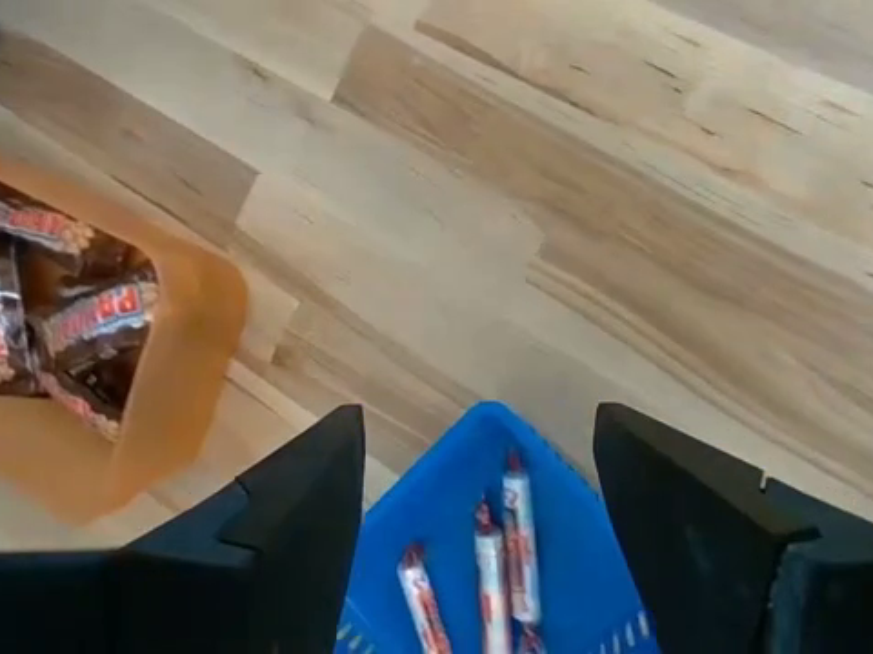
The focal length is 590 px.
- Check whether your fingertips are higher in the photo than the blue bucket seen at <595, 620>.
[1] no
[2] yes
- [2] yes
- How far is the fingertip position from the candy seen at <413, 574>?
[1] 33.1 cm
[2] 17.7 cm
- [2] 17.7 cm
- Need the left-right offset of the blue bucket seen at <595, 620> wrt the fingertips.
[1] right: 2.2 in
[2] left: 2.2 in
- [1] right: 2.2 in
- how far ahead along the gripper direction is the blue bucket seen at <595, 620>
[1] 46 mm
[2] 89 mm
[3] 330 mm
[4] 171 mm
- [2] 89 mm
